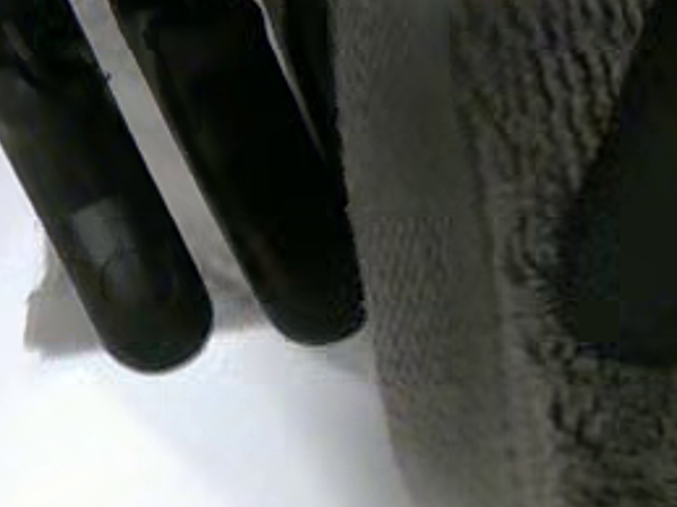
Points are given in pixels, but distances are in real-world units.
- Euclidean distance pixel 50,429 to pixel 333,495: 0.15 m
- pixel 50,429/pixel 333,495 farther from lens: pixel 50,429
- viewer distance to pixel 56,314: 0.39 m
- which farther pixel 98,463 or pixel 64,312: pixel 64,312
